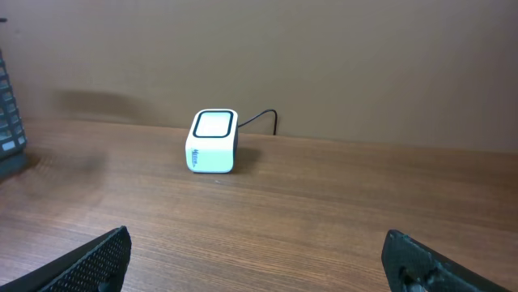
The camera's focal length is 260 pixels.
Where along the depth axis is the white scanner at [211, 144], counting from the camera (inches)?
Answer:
18.8 inches from the camera.
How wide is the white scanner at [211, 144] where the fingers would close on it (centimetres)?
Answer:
About 9.2 centimetres, judging by the image.
